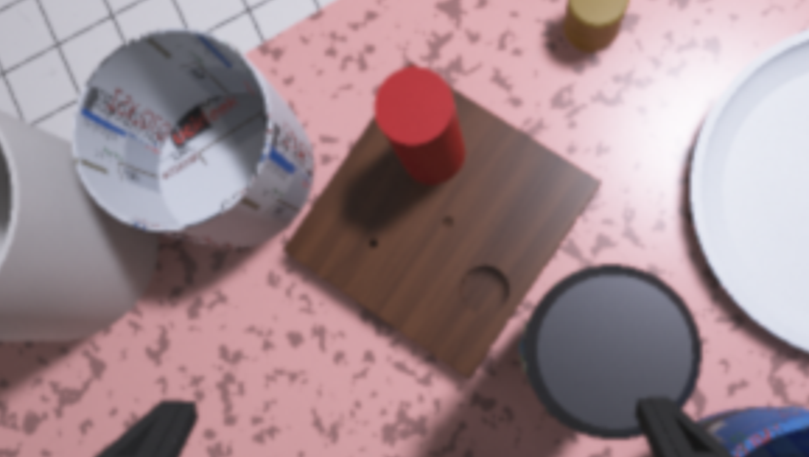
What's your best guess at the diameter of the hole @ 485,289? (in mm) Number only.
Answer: 23
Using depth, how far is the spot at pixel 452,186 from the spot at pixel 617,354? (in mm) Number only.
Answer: 155
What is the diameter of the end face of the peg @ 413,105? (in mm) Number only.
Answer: 31
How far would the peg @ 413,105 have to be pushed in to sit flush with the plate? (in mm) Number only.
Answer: 70
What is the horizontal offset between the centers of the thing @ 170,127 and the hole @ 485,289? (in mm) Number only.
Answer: 143
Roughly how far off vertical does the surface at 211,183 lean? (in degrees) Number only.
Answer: 90
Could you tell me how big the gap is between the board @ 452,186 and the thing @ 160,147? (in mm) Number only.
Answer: 7
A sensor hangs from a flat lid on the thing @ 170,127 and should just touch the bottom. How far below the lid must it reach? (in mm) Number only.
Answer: 67
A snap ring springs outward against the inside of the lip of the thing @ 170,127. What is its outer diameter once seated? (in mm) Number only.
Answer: 84
